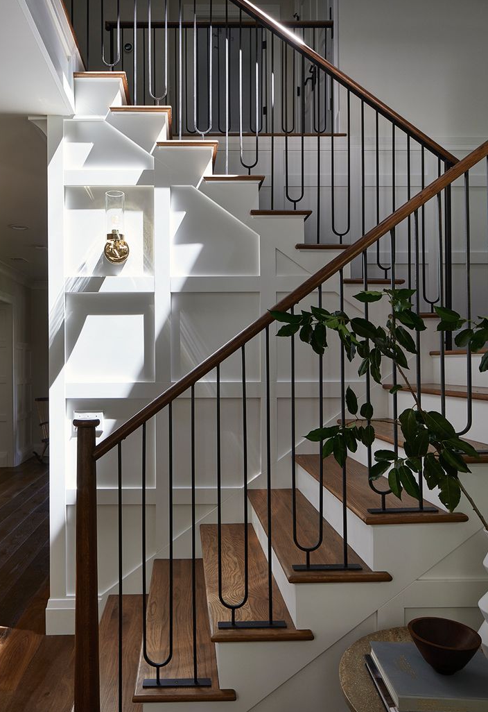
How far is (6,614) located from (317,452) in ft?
6.78

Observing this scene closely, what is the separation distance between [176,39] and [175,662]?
605cm

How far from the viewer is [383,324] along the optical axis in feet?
10.6

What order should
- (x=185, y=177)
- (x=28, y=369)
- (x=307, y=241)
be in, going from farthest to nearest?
(x=28, y=369), (x=307, y=241), (x=185, y=177)

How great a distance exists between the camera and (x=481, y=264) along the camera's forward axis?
4.03 meters

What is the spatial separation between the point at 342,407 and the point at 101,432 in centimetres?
157

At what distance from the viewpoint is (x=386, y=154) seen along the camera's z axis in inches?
158

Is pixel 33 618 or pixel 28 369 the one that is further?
pixel 28 369

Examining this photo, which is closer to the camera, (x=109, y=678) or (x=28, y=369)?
(x=109, y=678)

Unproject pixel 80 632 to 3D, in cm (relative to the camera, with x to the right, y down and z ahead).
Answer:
(-56, 95, 191)

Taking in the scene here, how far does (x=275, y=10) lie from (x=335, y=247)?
181 inches

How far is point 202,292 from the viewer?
310 cm

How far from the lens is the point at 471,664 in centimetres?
165

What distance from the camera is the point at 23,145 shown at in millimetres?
3341

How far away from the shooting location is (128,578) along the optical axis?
304 cm

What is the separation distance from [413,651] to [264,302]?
6.22ft

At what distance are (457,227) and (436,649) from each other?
127 inches

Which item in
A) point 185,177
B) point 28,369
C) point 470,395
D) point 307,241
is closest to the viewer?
point 470,395

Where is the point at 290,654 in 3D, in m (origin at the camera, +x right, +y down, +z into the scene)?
(0.16, 1.05, 1.95)

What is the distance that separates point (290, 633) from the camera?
6.32ft

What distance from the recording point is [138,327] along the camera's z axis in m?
3.10

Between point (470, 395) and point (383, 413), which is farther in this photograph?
point (383, 413)

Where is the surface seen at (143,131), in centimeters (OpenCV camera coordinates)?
(-56, -124, 309)
